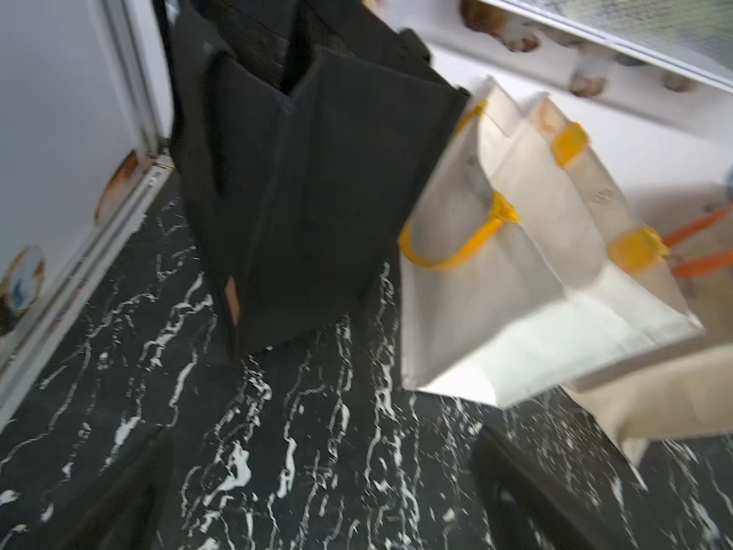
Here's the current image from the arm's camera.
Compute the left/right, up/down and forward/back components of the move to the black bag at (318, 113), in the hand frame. 1 centimetre to the left, 8 centimetres up, 19 centimetres forward
